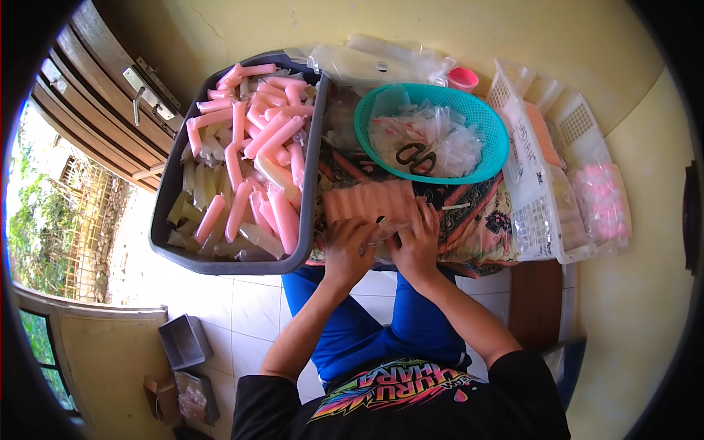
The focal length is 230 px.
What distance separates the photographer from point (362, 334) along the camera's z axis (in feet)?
1.730

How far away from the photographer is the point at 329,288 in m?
0.384

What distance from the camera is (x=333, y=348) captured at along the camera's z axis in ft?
1.619

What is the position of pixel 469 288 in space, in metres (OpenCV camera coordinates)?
(0.599, 0.375, 1.050)

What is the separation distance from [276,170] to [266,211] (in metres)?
0.076

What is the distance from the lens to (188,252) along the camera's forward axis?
356 millimetres

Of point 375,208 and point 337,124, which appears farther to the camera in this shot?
point 337,124

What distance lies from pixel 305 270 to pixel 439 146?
1.491 ft

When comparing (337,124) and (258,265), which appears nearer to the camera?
(258,265)

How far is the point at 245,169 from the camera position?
426mm

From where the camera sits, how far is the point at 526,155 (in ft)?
1.119

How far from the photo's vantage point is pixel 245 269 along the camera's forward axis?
0.937 ft

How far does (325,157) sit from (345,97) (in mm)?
167

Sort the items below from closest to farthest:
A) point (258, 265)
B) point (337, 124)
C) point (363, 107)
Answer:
point (258, 265) → point (363, 107) → point (337, 124)

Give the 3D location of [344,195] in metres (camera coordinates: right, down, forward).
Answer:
(-0.022, -0.044, 0.445)

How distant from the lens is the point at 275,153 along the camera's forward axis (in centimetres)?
40.7

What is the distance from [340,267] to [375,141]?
0.845 feet

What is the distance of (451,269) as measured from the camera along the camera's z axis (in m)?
0.504

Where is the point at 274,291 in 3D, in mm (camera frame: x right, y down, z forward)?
(-425, 384, 1087)

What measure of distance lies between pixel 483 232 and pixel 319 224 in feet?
1.112

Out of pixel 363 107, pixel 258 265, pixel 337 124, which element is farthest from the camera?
pixel 337 124

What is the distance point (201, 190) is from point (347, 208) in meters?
0.302
